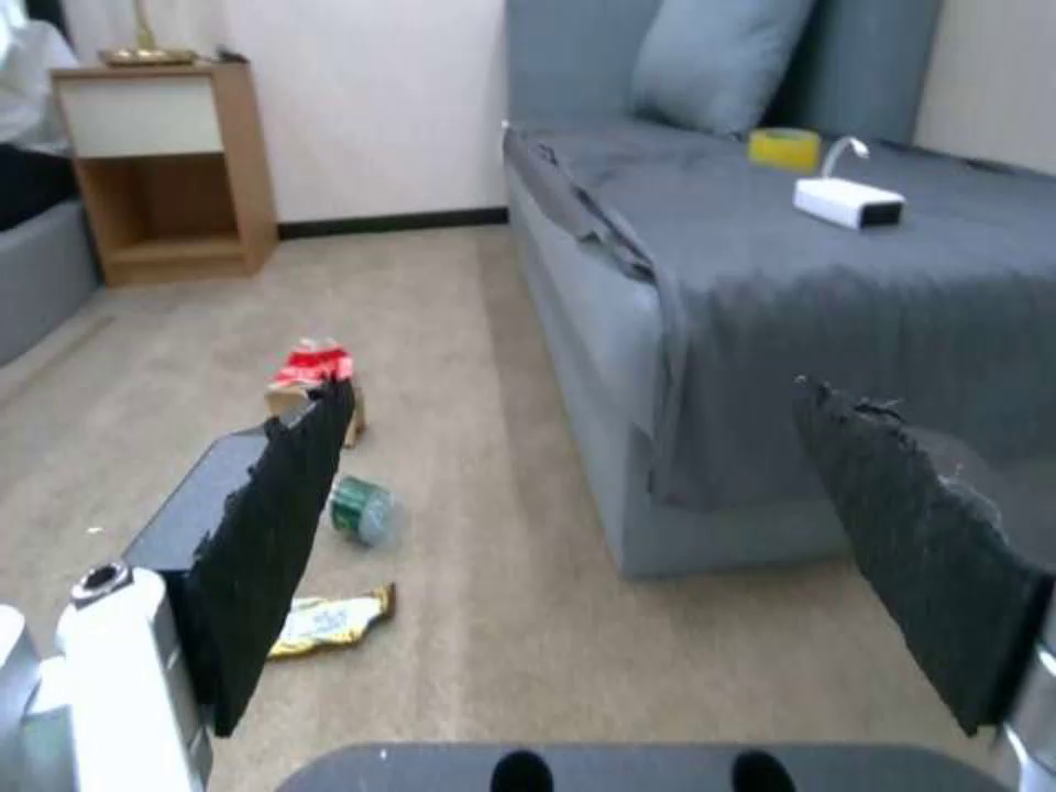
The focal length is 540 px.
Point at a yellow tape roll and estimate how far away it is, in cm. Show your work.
Location: (783, 147)
Edge pixels: (748, 142), (820, 154)
Span in the image = √((820 − 748)² + (154 − 142)²) = 73 px
Physical span ≈ 12.3 cm
Distance from the camera = focal length × physical span ÷ span in the image = 540 × 12.3 ÷ 73 = 91.0 cm
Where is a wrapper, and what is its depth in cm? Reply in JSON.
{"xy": [331, 617], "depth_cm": 64.1}
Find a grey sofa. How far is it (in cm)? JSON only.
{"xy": [704, 331], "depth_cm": 50.5}
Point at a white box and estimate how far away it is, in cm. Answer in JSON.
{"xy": [848, 200], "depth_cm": 66.2}
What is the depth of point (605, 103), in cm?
171.8
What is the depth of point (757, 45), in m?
1.134
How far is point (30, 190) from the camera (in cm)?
133.5
